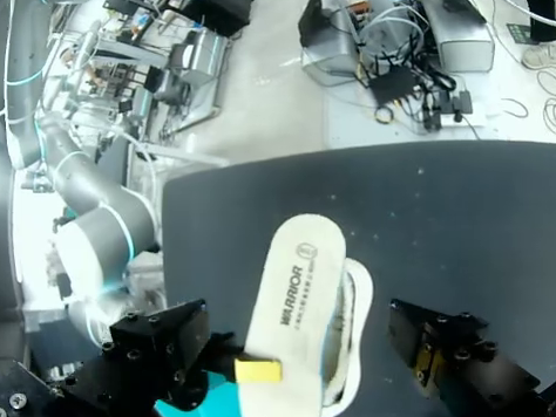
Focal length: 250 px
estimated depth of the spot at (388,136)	91 cm
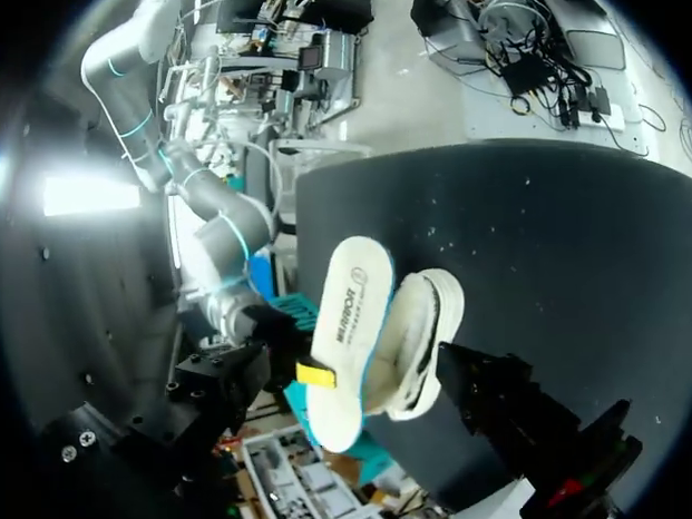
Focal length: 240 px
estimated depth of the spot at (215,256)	34 cm
